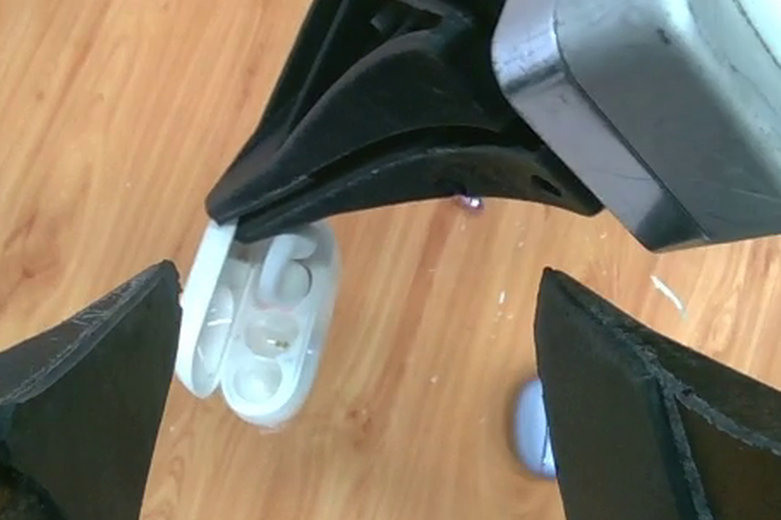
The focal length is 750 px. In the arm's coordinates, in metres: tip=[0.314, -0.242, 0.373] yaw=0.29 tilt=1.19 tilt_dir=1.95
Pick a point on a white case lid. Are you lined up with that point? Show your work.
White case lid: pixel (260, 292)
Where the gripper would land if lowered vertically: (467, 377)
Error right in the image ≈ -0.042 m
Error up in the image ≈ 0.009 m
Image right, in the arm's axes = (cos(yaw), sin(yaw)) = (cos(0.29), sin(0.29)) = (0.958, 0.286)
Image up, in the arm's axes = (-sin(yaw), cos(yaw)) = (-0.286, 0.958)
Move = error right × image right + error up × image up = -0.042 × (0.958, 0.286) + 0.009 × (-0.286, 0.958) = (-0.043, -0.003) m
Goal = tip + move = (0.314, -0.242) + (-0.043, -0.003) = (0.271, -0.245) m
Length of the move = √((-0.043)² + (-0.003)²) = 0.043 m
Lined up (within 0.02 m)? 0.043 ≥ 0.02, so no
